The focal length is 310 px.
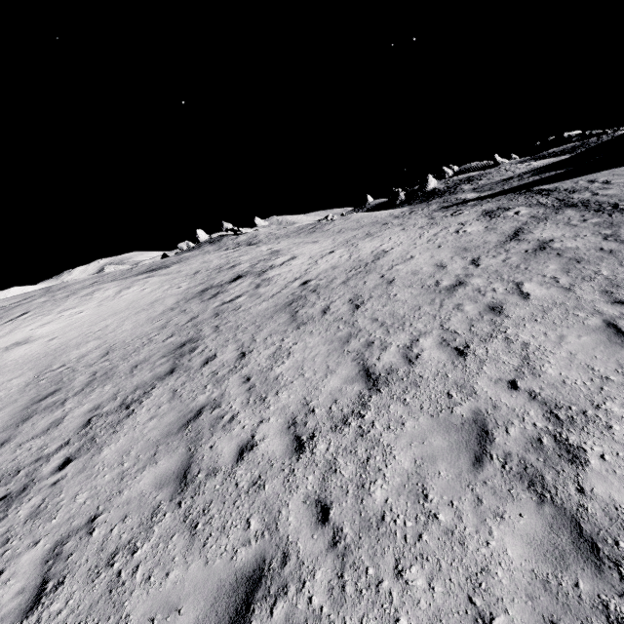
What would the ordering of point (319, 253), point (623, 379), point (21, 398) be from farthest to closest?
point (319, 253) → point (21, 398) → point (623, 379)

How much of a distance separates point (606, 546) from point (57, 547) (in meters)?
7.52

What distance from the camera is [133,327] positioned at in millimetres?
13344

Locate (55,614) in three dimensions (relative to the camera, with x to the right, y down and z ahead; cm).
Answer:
(-335, 395, 407)

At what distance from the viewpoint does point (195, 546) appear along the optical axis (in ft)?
14.6

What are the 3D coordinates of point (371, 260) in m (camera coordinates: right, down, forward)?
(2.91, -2.48, 15.12)

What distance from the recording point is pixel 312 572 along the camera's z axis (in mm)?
3834

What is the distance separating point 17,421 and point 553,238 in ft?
61.6

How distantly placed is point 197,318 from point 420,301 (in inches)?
345

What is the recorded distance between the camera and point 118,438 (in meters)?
7.03

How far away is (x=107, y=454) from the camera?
662cm

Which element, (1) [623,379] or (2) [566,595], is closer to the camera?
(2) [566,595]

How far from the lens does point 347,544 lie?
403cm

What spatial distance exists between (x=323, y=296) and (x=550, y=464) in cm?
873

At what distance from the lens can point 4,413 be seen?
9.02 metres

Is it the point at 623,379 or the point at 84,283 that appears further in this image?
the point at 84,283

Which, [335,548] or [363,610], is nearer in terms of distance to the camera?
[363,610]

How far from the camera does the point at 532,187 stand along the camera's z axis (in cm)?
2386

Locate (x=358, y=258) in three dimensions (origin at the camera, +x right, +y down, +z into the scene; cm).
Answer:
(239, -274, 1608)

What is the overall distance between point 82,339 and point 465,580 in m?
14.7

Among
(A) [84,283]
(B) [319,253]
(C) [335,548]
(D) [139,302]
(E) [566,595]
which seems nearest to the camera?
(E) [566,595]

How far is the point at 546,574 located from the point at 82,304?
65.4 feet

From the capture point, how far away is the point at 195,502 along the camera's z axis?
5094 millimetres
